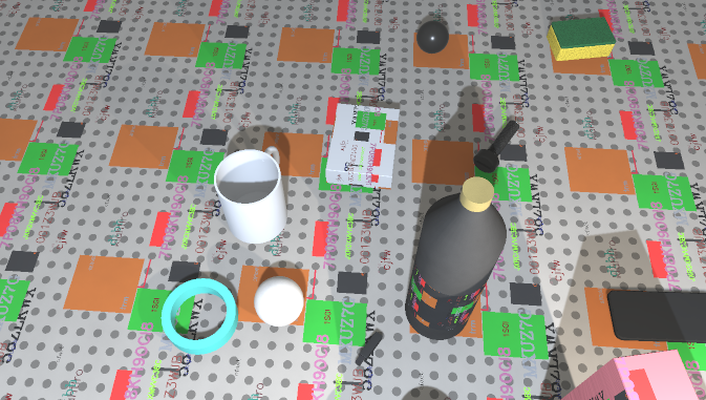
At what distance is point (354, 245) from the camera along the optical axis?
35.66 inches

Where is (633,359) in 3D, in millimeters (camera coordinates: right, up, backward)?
(244, -139, -546)

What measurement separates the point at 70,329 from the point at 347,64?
0.619m

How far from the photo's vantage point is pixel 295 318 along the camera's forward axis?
812mm

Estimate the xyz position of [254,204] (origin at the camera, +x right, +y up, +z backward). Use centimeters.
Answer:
(-13.1, -0.6, -81.1)

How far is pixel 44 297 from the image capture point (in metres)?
0.857

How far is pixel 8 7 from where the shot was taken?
1.160 metres

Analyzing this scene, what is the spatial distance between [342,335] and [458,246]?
0.918ft

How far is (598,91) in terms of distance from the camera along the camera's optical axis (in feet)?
3.481

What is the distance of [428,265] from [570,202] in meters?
0.375

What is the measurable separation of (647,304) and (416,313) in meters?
0.325

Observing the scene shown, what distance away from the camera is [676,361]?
546mm

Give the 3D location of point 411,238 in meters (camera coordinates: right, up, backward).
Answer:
(0.086, -0.057, -0.912)

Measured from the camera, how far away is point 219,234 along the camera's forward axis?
0.912m

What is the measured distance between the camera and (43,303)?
85.2cm

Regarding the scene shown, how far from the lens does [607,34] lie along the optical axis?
1081 millimetres
